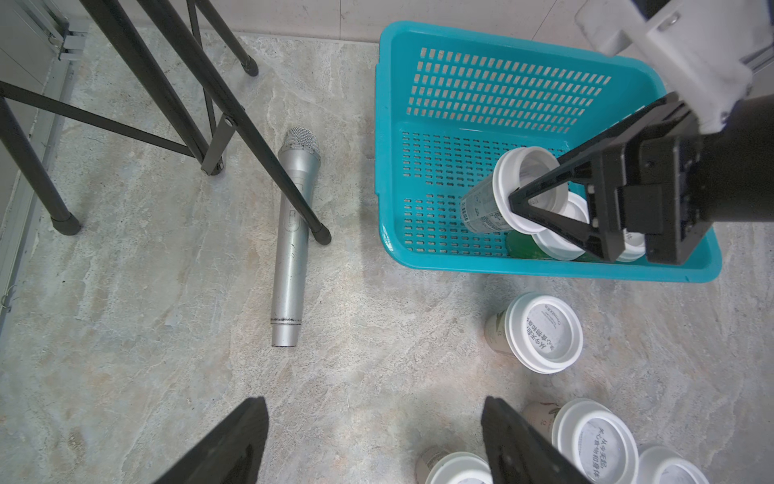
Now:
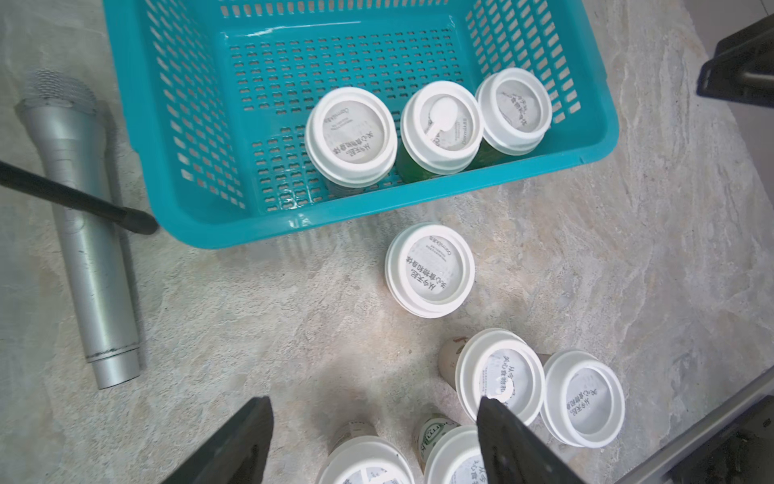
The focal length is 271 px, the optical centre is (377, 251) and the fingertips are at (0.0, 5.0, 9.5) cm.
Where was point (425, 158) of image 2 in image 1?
[545, 242]
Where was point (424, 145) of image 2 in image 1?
[548, 233]
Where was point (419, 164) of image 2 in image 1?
[538, 246]
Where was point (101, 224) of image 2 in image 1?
[305, 229]
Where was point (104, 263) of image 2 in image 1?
[301, 257]
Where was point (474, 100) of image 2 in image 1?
[587, 209]
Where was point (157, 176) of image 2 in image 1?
[388, 205]
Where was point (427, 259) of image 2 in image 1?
[541, 322]
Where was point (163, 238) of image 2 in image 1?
[330, 250]
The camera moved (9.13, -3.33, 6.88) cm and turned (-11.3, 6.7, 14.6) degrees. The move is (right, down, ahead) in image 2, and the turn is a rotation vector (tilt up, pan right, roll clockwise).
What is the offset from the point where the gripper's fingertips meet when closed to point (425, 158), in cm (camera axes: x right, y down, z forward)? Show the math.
Match in image 1: (545, 242)
Lens distortion: small
Corrected for the turn = (545, 242) rotated by (11.3, -6.7, -14.6) degrees = (496, 152)
Parallax in x = 496 - 425 = 71 px
Pixels from centre = 496 - 377 = 119 px
Depth = (focal length * move right - pixels from centre * move ahead) / parallax = (271 * 9.13 - 119 * 6.88) / 71 = (2474.23 - 818.72) / 71 = 1655.51 / 71 = 23.3 cm
Right of the camera ≈ 4.1 cm
Down from the camera ≈ -7.5 cm
From the fingertips = (right, down, depth) - fingertips = (4.1, -7.5, 23.3) - (0.0, 5.0, 9.5) = (4.1, -12.5, 13.8) cm
Between the fingers? no
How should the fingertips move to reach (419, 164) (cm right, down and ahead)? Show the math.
Match in image 1: (538, 246)
Lens distortion: small
Corrected for the turn = (538, 246) rotated by (11.3, -6.7, -14.6) degrees = (490, 158)
Parallax in x = 490 - 419 = 71 px
Pixels from centre = 490 - 377 = 113 px
Depth = (focal length * move right - pixels from centre * move ahead) / parallax = (271 * 9.13 - 113 * 6.88) / 71 = (2474.23 - 777.44) / 71 = 1696.79 / 71 = 23.9 cm
Right of the camera ≈ 3.7 cm
Down from the camera ≈ -7.2 cm
From the fingertips = (right, down, depth) - fingertips = (3.7, -7.2, 23.9) - (0.0, 5.0, 9.5) = (3.7, -12.2, 14.4) cm
Between the fingers? no
